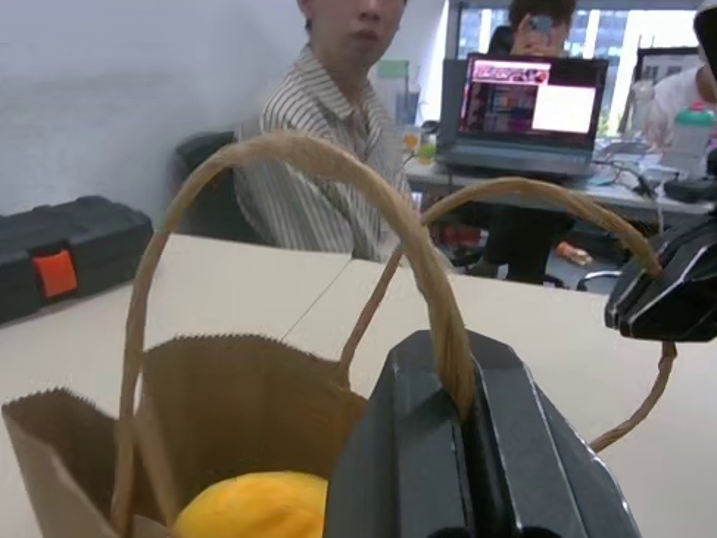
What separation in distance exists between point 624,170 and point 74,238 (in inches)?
41.66

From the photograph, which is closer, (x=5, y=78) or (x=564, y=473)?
(x=564, y=473)

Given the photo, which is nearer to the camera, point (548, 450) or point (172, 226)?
point (548, 450)

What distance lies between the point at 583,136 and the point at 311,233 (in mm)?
613

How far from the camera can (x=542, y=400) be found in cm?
6.9

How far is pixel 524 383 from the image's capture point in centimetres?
7.1

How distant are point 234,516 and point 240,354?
9.5 centimetres

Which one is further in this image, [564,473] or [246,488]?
[246,488]

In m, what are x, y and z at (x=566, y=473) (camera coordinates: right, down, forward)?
(0.022, 0.022, 0.061)

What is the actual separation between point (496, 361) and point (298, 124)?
39.94 inches

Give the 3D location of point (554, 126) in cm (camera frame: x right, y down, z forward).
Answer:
(41.9, -30.6, 125.4)

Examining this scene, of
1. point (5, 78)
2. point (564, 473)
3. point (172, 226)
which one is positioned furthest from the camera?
point (5, 78)

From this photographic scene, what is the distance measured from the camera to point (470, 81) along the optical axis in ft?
4.284

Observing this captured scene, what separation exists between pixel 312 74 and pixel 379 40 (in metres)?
0.141

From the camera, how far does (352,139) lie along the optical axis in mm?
1030

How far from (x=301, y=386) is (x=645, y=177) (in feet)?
3.605

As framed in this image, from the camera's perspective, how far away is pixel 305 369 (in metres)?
0.280

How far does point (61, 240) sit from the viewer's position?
64.9cm

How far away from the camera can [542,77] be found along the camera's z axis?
124.1cm

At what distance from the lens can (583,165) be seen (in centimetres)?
117.4

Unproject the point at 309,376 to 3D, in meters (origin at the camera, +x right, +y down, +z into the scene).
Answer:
(-0.024, 0.052, 0.279)

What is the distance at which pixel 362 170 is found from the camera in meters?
0.096

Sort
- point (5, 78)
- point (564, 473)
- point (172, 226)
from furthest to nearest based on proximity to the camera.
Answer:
point (5, 78), point (172, 226), point (564, 473)
